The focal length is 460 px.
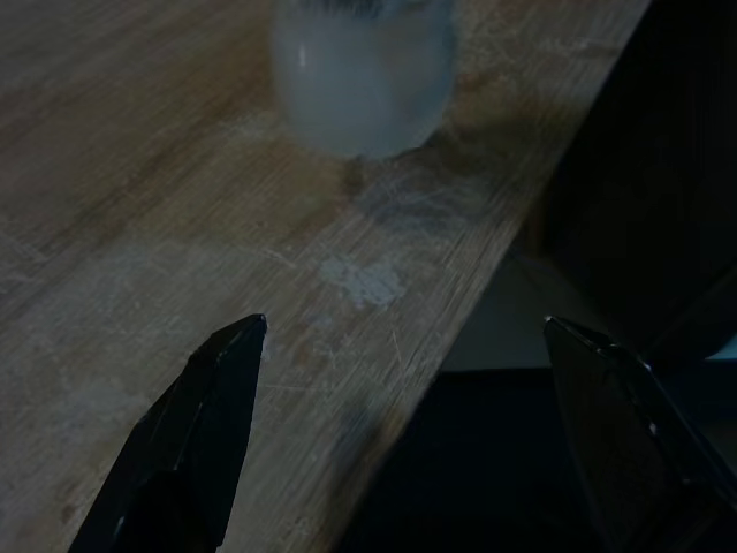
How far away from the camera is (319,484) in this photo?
0.144 meters

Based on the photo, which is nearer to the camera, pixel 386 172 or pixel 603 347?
pixel 603 347

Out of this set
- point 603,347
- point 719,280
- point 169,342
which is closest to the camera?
point 603,347

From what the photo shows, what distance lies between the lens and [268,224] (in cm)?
20.2

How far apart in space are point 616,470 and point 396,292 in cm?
11.2

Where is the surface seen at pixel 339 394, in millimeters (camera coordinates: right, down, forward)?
(-9, 41, 160)

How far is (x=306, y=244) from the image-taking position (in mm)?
195

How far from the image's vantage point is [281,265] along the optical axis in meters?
0.190

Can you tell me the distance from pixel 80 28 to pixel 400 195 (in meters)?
0.245

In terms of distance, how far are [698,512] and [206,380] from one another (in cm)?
7.5

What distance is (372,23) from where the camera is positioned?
14.8 centimetres

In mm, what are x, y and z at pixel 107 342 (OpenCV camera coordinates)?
(-95, 25, 173)

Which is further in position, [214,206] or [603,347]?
[214,206]

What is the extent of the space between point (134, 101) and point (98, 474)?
0.192 meters

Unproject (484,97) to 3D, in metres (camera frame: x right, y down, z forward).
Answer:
(0.061, -0.091, 0.245)

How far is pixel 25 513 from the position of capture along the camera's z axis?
14.1 cm

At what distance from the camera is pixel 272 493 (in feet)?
0.468

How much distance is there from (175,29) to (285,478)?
10.93 inches

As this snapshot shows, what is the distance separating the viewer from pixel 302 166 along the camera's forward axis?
221mm

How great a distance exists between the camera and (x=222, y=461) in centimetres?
8.1

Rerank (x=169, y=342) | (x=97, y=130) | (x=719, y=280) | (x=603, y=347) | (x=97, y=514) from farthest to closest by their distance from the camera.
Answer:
(x=719, y=280), (x=97, y=130), (x=169, y=342), (x=603, y=347), (x=97, y=514)

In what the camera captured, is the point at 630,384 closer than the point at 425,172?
Yes

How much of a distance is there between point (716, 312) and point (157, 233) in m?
0.932
